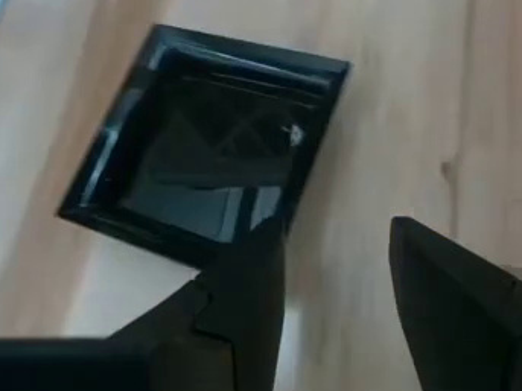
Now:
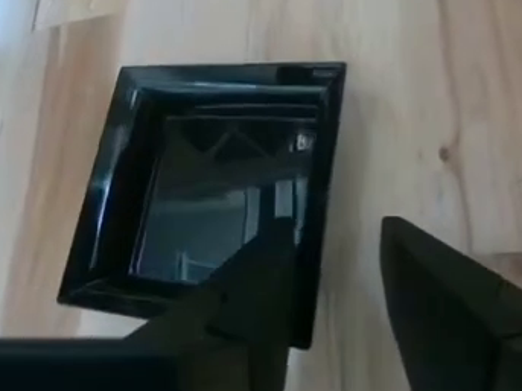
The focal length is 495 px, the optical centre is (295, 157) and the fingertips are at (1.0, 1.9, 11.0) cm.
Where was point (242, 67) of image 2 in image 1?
[264, 48]
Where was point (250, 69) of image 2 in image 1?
[270, 51]
